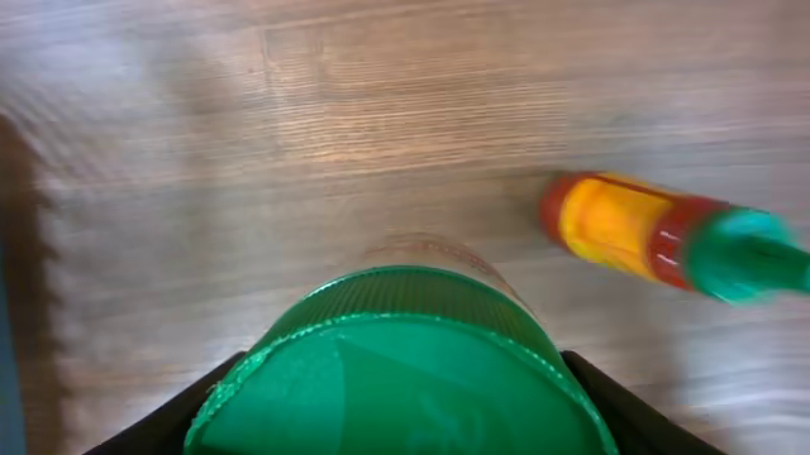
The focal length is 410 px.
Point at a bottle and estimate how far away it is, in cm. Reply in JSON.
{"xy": [701, 244], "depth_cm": 17.3}
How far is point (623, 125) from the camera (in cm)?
31.2
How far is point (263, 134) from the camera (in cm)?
29.5
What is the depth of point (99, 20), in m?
0.275
